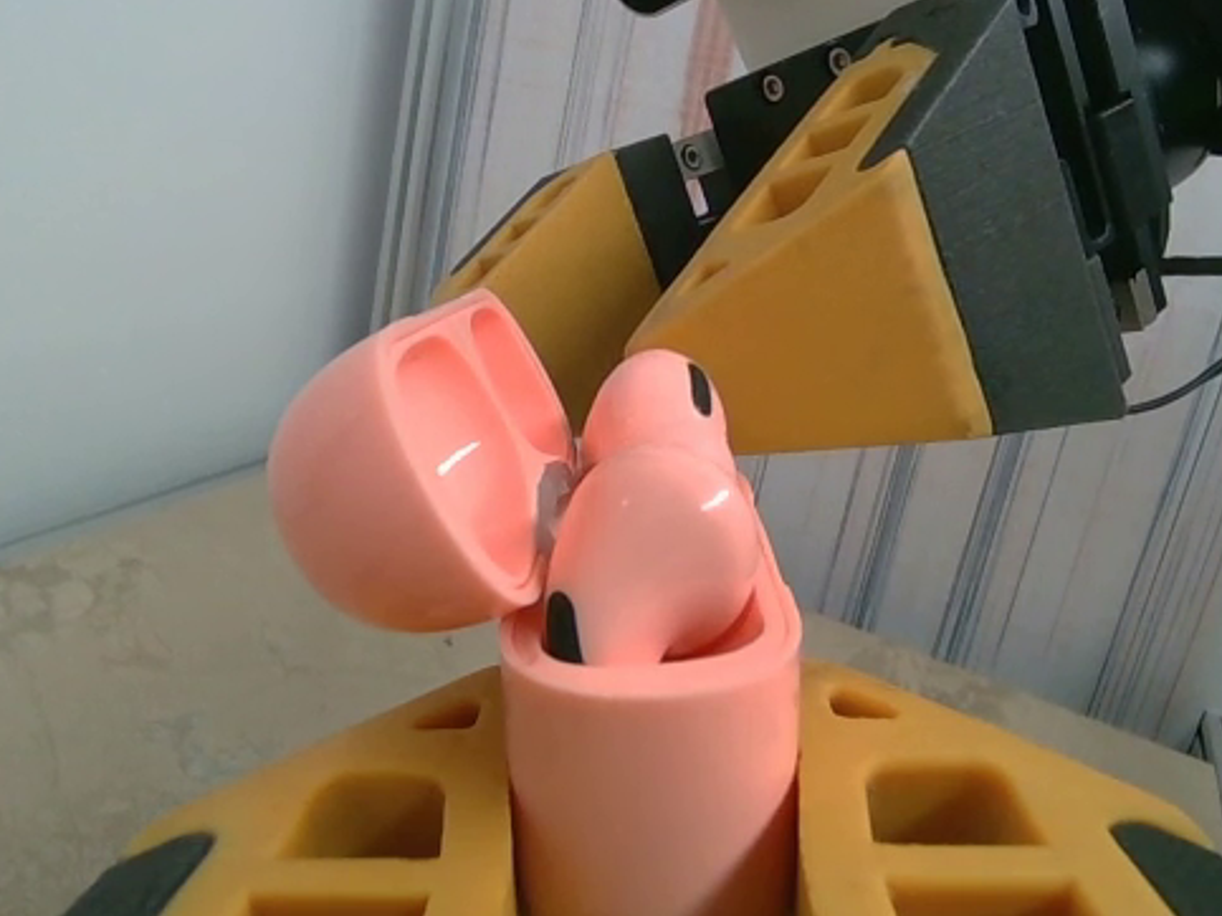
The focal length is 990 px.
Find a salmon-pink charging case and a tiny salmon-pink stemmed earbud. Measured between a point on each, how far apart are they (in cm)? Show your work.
Salmon-pink charging case: at (418, 454), depth ≈ 7.2 cm
Tiny salmon-pink stemmed earbud: at (661, 542), depth ≈ 7.0 cm
Offset across the image ≈ 1.9 cm
Depth offset = 7.2 - 7.0 = 0.2 cm
Straight-line distance = √(offset across the image² + depth offset²) = √(1.9² + 0.2²) = 1.9 cm
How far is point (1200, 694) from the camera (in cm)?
70.0
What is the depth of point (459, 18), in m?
0.868
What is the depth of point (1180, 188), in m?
0.660
